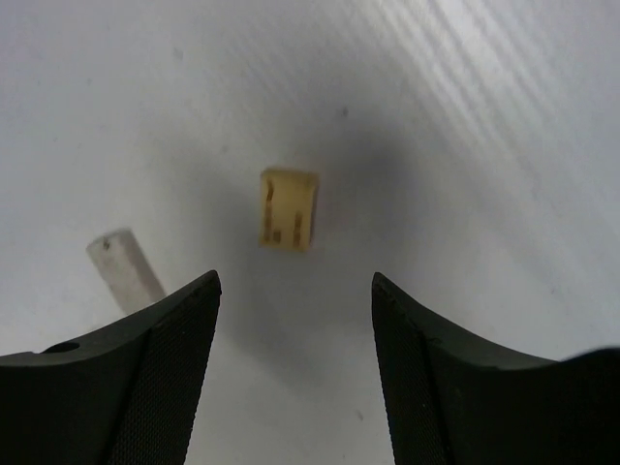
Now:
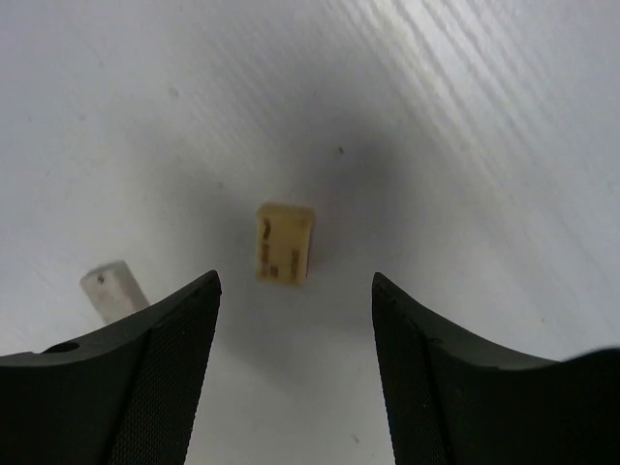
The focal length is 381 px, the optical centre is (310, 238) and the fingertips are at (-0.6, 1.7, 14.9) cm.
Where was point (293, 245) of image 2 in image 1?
[296, 209]
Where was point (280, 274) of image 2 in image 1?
[283, 239]
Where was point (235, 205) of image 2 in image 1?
[239, 170]
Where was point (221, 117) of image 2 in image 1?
[226, 80]
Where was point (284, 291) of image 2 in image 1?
[287, 256]
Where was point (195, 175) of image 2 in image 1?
[199, 140]
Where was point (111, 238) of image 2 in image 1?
[117, 205]
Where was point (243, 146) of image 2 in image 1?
[248, 109]
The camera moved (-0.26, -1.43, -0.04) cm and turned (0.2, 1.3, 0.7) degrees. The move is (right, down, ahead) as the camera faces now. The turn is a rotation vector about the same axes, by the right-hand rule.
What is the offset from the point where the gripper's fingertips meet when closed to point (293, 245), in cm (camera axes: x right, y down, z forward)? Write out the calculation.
Same point in image 1: (296, 209)
Lens distortion: small
With the camera's turn undone = (296, 209) rotated by (-0.2, -1.3, -0.7) degrees = (287, 211)
Parallax in y = 211 - 245 = -34 px
Pixels from centre = 211 - 238 = -27 px
Depth = (focal length * move down - pixels from centre * move ahead) / parallax = (381 * (-1.43) - (-27) * (-0.04)) / (-34) = (-544.83 - 1.08) / (-34) = -545.91 / (-34) = 16.1 cm
Right of the camera = (x - centre x) * depth / focal length = (293 - 310) * 16.1 / 381 = -0.7 cm
Down from the camera = (y - centre y) * depth / focal length = (245 - 238) * 16.1 / 381 = 0.3 cm
From the fingertips = (right, down, depth) - fingertips = (-0.7, 0.3, 16.1) - (-0.6, 1.7, 14.9) = (-0.1, -1.4, 1.2) cm
Would closing now pinch that exact spot? no
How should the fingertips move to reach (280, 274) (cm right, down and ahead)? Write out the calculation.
Same point in image 1: (283, 239)
Lens distortion: small
With the camera's turn undone = (283, 239) rotated by (-0.2, -1.3, -0.7) degrees = (274, 241)
Parallax in y = 241 - 274 = -33 px
Pixels from centre = 241 - 238 = 3 px
Depth = (focal length * move down - pixels from centre * move ahead) / parallax = (381 * (-1.43) - 3 * (-0.04)) / (-33) = (-544.83 - (-0.12)) / (-33) = -544.71 / (-33) = 16.5 cm
Right of the camera = (x - centre x) * depth / focal length = (280 - 310) * 16.5 / 381 = -1.3 cm
Down from the camera = (y - centre y) * depth / focal length = (274 - 238) * 16.5 / 381 = 1.6 cm
From the fingertips = (right, down, depth) - fingertips = (-1.3, 1.6, 16.5) - (-0.6, 1.7, 14.9) = (-0.7, -0.1, 1.6) cm
Would closing now pinch that exact spot? maybe
